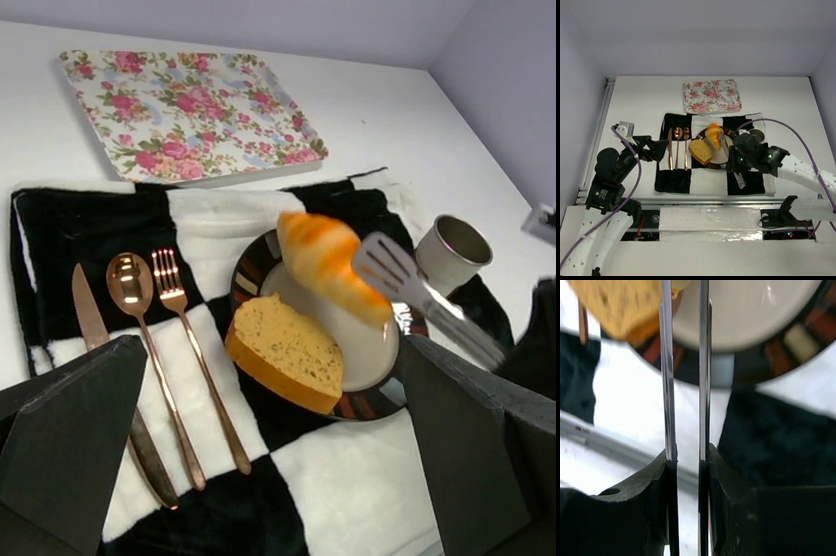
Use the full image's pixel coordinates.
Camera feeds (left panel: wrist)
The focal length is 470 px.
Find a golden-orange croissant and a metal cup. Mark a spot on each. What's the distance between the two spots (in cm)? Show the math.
Golden-orange croissant: at (327, 267), depth ≈ 41.4 cm
Metal cup: at (452, 251), depth ≈ 50.0 cm
Offset in the image plane ≈ 14.4 cm
Depth offset = 50.0 - 41.4 = 8.6 cm
Total distance = √(offset in the image plane² + depth offset²) = √(14.4² + 8.6²) = 16.8 cm
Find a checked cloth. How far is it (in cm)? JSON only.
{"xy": [356, 480], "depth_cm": 40.7}
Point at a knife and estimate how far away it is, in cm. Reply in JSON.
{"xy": [89, 314], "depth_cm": 38.4}
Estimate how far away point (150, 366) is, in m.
0.39
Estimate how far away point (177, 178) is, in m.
0.52
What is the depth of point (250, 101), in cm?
64.8
